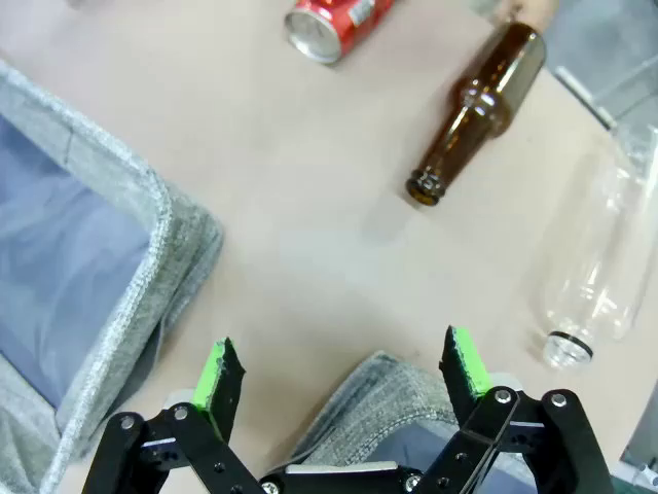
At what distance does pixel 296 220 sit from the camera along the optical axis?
0.825 ft

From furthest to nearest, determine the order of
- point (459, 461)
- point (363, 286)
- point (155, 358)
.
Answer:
point (363, 286) > point (155, 358) > point (459, 461)

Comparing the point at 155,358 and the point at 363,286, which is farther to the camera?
the point at 363,286

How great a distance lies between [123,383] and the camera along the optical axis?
193mm

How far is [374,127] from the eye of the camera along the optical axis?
0.874 feet

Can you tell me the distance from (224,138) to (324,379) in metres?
0.181

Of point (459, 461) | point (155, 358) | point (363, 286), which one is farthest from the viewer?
point (363, 286)

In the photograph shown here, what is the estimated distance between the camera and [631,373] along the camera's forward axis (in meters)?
0.280

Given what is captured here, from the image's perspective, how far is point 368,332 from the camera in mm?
250

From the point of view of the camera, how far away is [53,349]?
0.703 ft

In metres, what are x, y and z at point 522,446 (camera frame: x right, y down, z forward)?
(0.057, 0.056, 0.089)

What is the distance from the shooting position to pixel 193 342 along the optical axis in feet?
0.767

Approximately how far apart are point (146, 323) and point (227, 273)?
3.07 inches

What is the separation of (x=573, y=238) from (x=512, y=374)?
0.431 ft

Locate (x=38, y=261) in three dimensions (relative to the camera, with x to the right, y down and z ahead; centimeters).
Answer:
(-21.7, 0.6, 21.9)

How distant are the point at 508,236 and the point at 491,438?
0.737 feet

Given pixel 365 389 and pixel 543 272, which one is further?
pixel 543 272

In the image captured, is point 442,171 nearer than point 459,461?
No

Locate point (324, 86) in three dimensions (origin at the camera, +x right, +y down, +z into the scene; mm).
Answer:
(-4, -127, 265)

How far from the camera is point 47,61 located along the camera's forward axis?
0.775ft

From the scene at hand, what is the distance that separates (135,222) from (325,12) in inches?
7.58

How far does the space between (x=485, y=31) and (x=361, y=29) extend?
146mm

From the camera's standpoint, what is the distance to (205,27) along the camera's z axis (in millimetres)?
258
